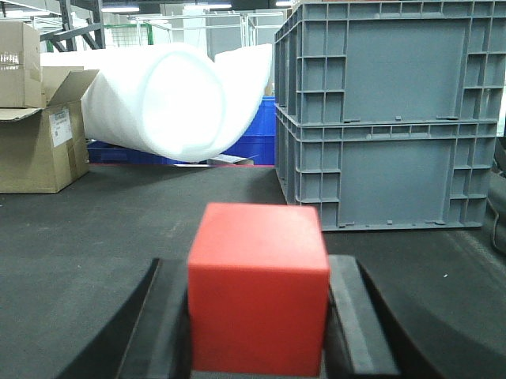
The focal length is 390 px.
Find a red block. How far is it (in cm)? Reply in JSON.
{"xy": [258, 264], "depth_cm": 8.7}
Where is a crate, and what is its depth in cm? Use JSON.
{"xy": [396, 175], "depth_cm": 82.9}
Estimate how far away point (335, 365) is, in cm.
8.4
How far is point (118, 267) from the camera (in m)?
0.727
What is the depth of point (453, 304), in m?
0.599
